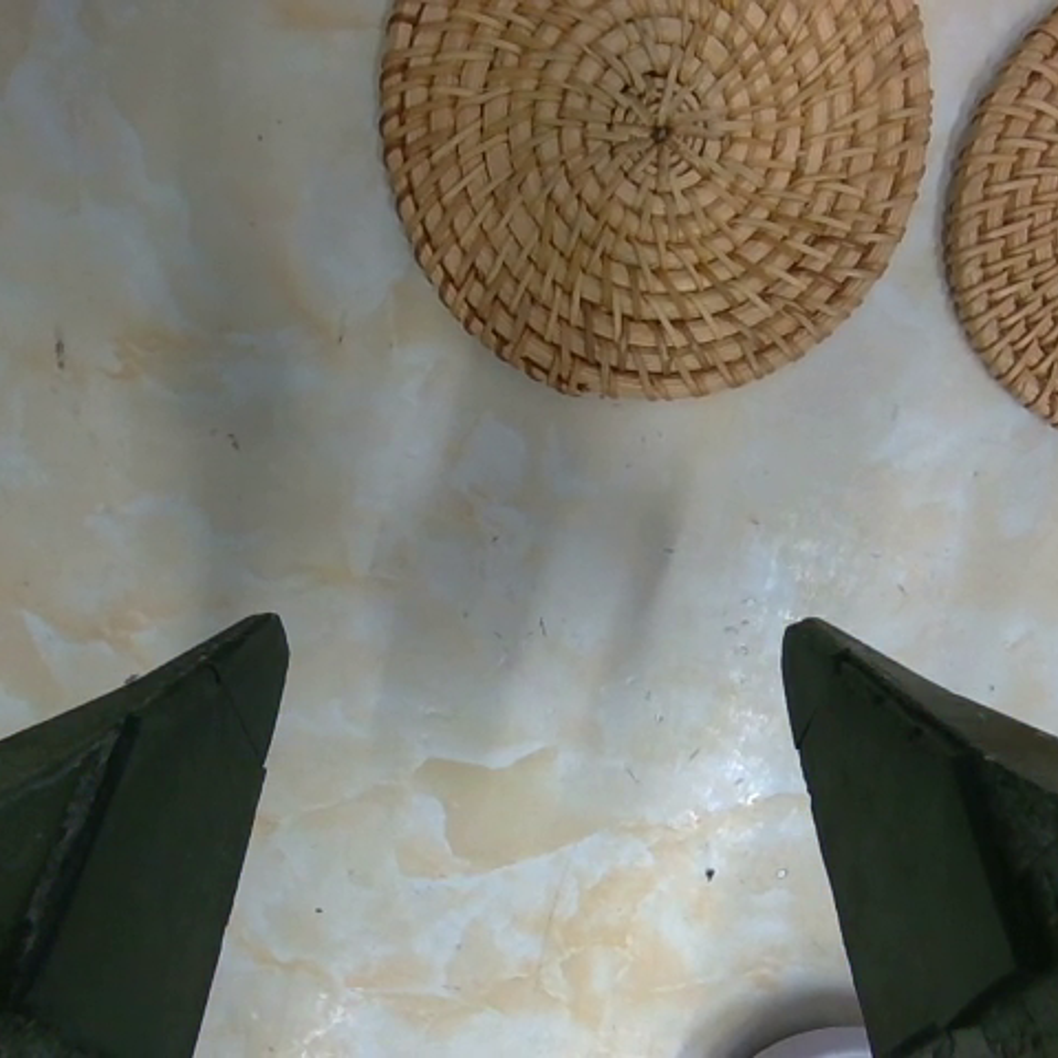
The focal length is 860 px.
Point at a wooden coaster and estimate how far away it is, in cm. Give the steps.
Pixel: (653, 192)
Opposite edges: (397, 199), (913, 199)
Size in the image = 913 − 397 = 516 px
Actual size ≈ 10.2 cm
Depth = focal length × actual size ÷ size in the image = 860 × 10.2 ÷ 516 = 17.0 cm
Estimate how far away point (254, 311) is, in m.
0.171
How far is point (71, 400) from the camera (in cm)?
17.3
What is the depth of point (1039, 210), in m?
0.171
